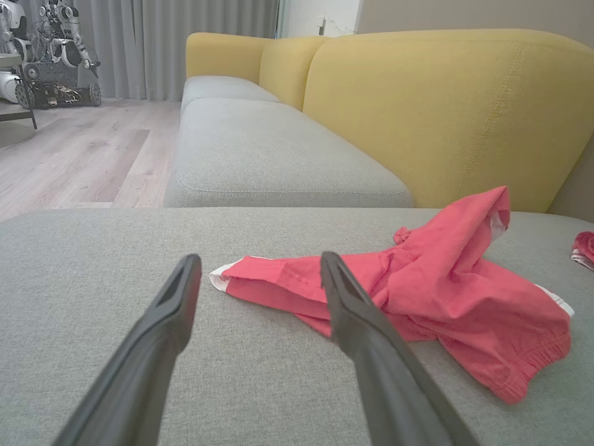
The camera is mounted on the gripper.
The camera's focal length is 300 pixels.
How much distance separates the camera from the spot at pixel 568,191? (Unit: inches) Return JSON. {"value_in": 30.0}
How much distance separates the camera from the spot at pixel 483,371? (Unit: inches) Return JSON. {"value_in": 8.8}
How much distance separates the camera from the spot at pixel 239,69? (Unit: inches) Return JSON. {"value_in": 102.2}
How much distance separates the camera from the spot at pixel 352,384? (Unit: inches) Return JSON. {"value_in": 8.5}
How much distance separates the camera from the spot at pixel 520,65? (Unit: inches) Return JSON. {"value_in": 23.7}
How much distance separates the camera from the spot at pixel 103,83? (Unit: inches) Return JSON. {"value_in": 118.4}
